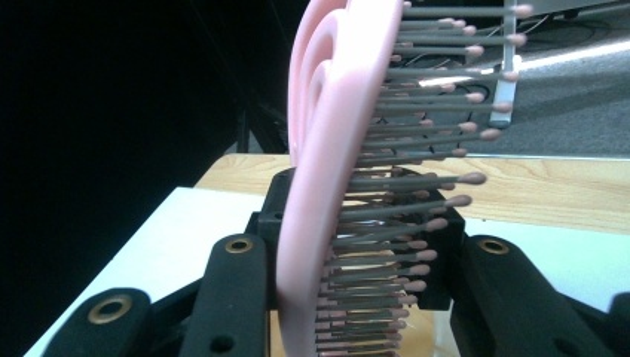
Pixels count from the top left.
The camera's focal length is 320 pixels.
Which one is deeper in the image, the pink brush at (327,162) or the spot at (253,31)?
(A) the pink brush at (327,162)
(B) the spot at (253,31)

(B)

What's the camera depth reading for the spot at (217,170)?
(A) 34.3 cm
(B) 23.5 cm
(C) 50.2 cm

(C)

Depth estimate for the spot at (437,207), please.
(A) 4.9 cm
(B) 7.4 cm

(B)

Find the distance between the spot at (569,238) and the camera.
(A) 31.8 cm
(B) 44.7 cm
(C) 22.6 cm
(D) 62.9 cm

(C)

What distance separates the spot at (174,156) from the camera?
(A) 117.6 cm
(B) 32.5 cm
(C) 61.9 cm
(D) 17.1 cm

(A)

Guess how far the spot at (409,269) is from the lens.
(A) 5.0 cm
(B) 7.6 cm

(B)

